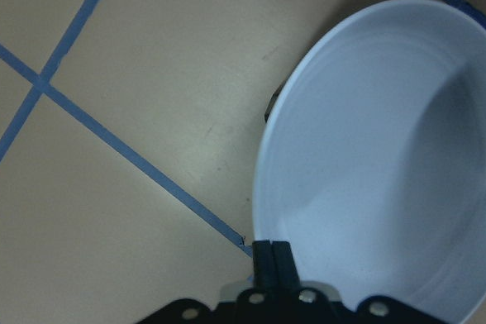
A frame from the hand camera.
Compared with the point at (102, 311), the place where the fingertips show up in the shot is higher.
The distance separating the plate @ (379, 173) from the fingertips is 10.8 cm.
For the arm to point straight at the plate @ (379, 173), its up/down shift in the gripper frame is 2.1 cm up.
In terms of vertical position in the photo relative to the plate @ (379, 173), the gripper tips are further down.
